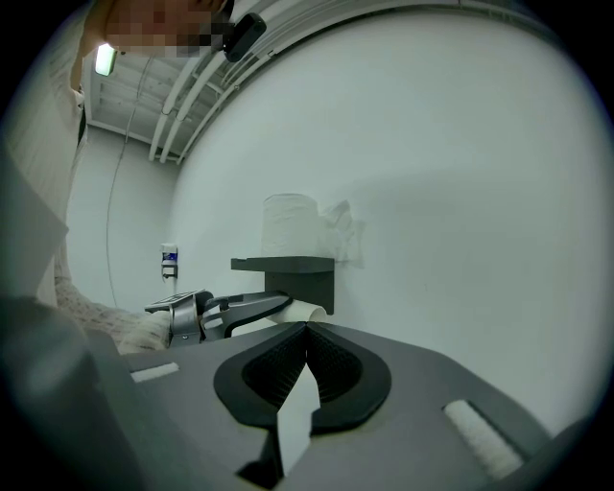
**Question:** How far into the scene is the full roll near 289,223, counting from the camera? Answer in metres. A rough figure will do.
**Answer:** 0.19

**Question:** Which one is more in the foreground, the point at 238,284 or the point at 319,279?
**Answer:** point at 319,279

**Question:** Give me the range from the camera to the point at 317,258. Answer in metres. A rough figure will do.
**Answer:** 0.19

**Question:** Is the point at 401,179 in excess of 0.3 m from the lens? (yes/no)
**Answer:** no

**Question:** Which is nearest the camera out of the point at 437,253 and the point at 333,192?
**Answer:** point at 437,253

**Question:** How far off is the point at 406,308 from whoever took this picture? Answer in metres. A rough figure will do.
**Answer:** 0.17

**Question:** How far is the full roll near 289,223 away from the point at 333,192? Answer in metres. A rough figure will do.
**Answer:** 0.11

